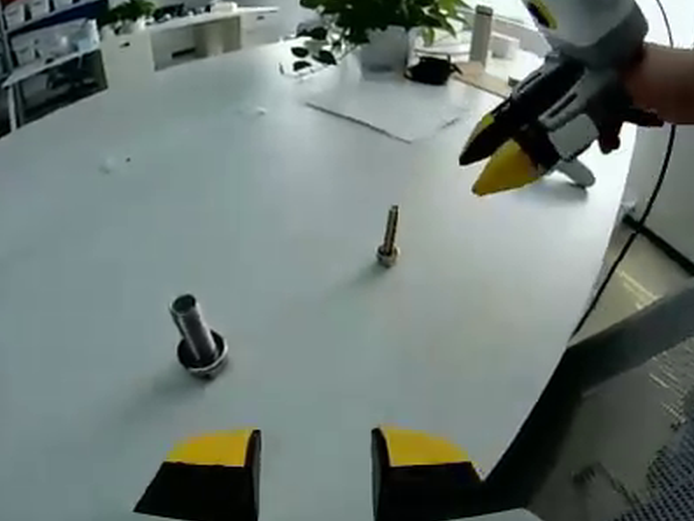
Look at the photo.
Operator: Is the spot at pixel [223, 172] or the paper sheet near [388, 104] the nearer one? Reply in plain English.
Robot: Looking at the spot at pixel [223, 172] and the paper sheet near [388, 104], what sits nearer the lens is the spot at pixel [223, 172].
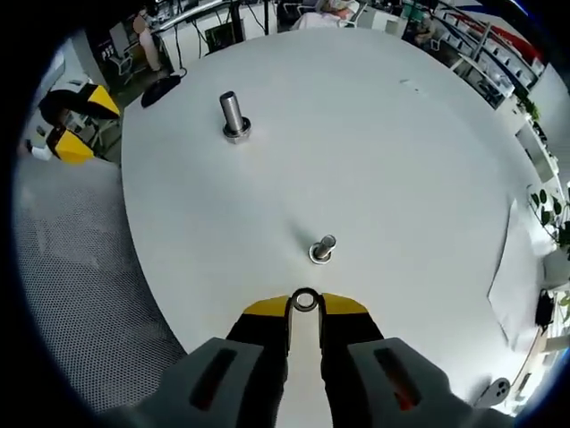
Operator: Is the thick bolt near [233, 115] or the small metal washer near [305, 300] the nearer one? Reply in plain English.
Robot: Looking at the thick bolt near [233, 115] and the small metal washer near [305, 300], what sits nearer the lens is the small metal washer.
